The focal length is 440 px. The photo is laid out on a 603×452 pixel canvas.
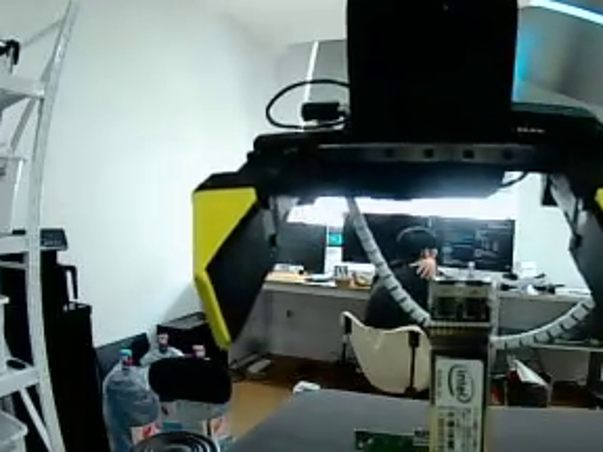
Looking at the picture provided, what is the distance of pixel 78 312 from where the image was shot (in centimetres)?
164.2

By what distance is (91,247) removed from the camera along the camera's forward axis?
2118 millimetres

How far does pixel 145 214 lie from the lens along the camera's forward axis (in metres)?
2.48

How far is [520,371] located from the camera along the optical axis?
204.6 cm

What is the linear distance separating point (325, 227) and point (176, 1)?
6.366ft

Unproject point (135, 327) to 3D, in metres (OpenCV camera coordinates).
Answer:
(-0.994, 0.522, 2.383)

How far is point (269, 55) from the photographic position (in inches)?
135.74

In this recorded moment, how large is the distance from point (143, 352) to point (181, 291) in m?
0.49

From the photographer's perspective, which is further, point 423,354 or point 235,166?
point 235,166

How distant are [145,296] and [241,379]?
0.94 metres

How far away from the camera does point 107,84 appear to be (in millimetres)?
2137

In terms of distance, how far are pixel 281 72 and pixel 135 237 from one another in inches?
75.99

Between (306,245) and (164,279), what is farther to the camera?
(306,245)

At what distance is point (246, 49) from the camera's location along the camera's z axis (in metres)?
3.17

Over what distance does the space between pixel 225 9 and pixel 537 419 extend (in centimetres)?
314.2

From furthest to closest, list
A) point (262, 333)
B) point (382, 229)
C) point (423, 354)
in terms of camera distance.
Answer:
point (262, 333) > point (382, 229) > point (423, 354)

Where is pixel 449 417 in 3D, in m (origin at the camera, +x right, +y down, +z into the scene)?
(0.033, 0.046, 0.093)

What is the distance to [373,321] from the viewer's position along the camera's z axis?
2.00 meters

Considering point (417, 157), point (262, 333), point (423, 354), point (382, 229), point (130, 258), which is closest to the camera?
point (417, 157)

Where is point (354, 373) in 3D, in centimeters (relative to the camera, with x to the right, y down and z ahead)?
(36.1, 106.9, 307.6)

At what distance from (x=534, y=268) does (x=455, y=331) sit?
2.91 meters

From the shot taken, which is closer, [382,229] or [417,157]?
[417,157]

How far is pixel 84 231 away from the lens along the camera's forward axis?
6.840 ft
